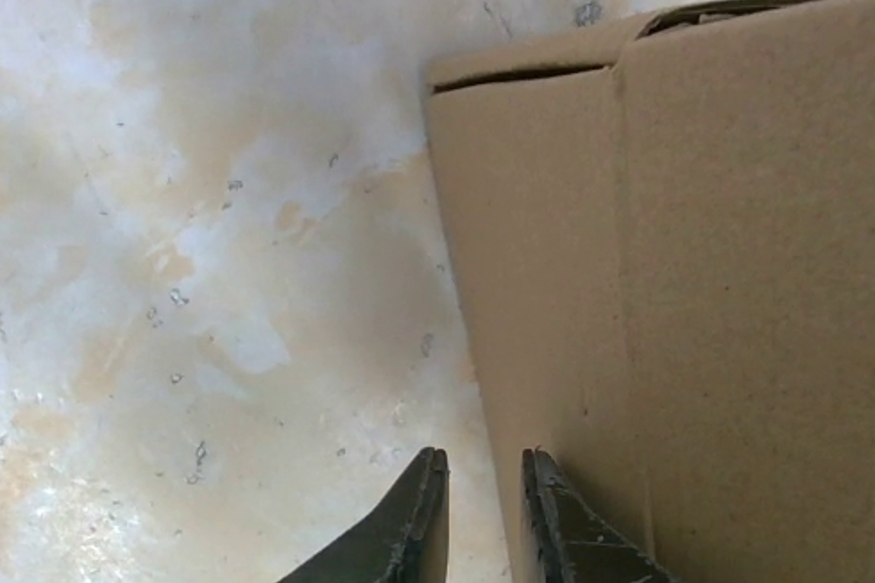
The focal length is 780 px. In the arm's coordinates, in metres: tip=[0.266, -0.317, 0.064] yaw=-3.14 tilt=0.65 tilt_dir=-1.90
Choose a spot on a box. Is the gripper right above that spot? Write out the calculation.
Box: at (773, 186)
Going straight down, the gripper lands at: (435, 395)
Error right in the image ≈ 0.015 m
Error up in the image ≈ 0.055 m
Image right, in the arm's axes = (cos(yaw), sin(yaw)) = (cos(-3.14), sin(-3.14)) = (-1.000, -0.002)
Image up, in the arm's axes = (-sin(yaw), cos(yaw)) = (0.002, -1.000)
Move = error right × image right + error up × image up = 0.015 × (-1.000, -0.002) + 0.055 × (0.002, -1.000) = (-0.015, -0.055) m
Goal = tip + move = (0.266, -0.317) + (-0.015, -0.055) = (0.251, -0.372) m
Distance to move = √((-0.015)² + (-0.055)²) = 0.057 m
Lined up (within 0.02 m)? 0.057 ≥ 0.02, so no
